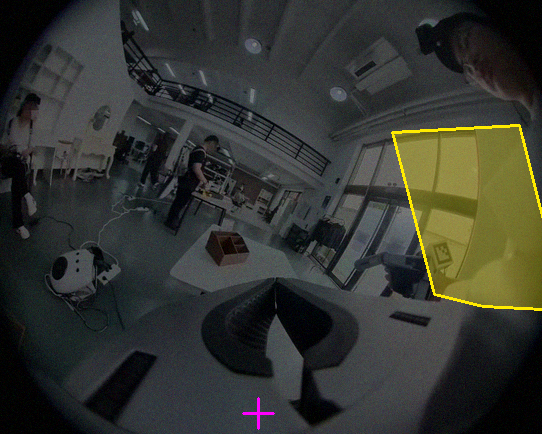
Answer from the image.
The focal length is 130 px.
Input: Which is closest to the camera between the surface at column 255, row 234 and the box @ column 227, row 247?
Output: box @ column 227, row 247
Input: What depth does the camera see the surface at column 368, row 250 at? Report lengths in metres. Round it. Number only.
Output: 2.5
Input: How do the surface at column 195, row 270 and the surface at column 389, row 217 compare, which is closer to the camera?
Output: surface at column 195, row 270
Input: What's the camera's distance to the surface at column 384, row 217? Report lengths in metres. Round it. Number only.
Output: 2.4
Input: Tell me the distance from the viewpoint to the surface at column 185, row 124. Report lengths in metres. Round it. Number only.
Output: 3.4
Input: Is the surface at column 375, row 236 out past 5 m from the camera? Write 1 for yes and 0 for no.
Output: 0
